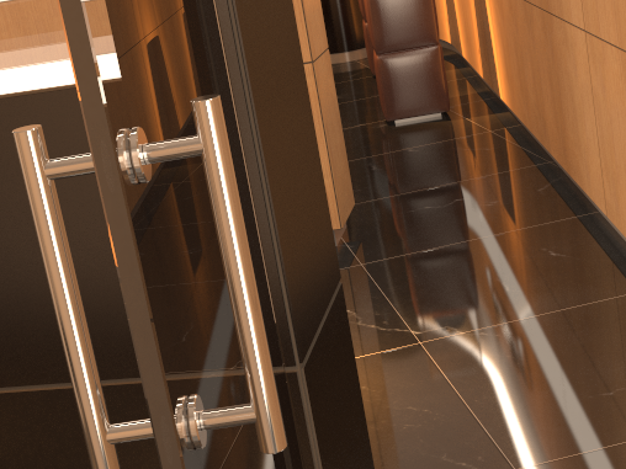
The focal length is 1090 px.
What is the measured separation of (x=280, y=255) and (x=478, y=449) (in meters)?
1.77

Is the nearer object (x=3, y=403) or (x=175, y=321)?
(x=175, y=321)

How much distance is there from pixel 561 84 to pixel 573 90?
27 cm

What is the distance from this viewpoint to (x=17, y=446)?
6.50 ft

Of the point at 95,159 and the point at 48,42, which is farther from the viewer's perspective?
the point at 48,42

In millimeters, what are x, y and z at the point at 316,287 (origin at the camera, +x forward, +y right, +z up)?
(1977, 5, -94)

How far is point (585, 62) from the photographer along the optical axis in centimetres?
468

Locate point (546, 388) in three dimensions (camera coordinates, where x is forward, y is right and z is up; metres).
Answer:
(3.64, 0.76, -0.50)

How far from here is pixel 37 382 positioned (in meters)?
1.93

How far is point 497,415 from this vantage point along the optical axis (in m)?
3.52

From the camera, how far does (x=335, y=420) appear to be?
6.63ft

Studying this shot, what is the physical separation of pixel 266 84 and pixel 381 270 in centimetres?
325

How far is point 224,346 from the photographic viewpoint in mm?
1219

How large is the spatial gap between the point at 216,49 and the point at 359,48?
9.65 m

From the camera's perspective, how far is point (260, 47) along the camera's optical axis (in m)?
1.77

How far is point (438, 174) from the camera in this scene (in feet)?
20.9

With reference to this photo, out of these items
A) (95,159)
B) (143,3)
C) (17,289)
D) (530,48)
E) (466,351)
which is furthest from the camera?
(530,48)

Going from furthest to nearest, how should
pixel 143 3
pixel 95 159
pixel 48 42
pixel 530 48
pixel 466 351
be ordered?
pixel 530 48 > pixel 466 351 > pixel 48 42 > pixel 143 3 > pixel 95 159

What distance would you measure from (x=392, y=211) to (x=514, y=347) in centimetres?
195

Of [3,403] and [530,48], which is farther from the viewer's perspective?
[530,48]

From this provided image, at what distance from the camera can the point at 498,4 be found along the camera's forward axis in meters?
6.90

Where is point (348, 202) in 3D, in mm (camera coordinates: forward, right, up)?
(5526, 177, 163)

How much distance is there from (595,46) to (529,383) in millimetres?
1528
